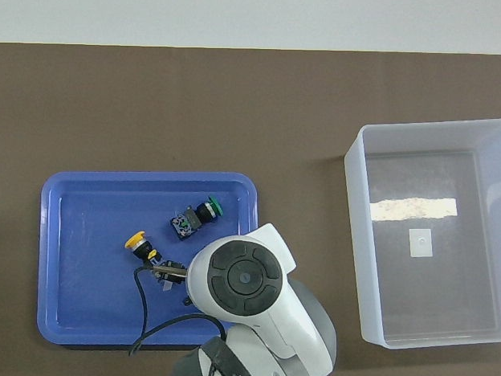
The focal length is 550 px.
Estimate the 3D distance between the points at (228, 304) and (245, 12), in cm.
64.2
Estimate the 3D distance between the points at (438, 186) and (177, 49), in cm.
48.9
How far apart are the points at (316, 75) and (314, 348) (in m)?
0.569
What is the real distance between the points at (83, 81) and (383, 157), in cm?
51.2
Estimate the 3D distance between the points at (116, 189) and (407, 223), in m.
0.474
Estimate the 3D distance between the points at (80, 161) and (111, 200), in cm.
8.2
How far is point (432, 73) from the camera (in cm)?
92.8
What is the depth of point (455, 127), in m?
0.875
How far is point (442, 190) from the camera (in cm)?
89.6
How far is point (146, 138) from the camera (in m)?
0.906
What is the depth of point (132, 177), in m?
0.872
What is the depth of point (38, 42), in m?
0.929
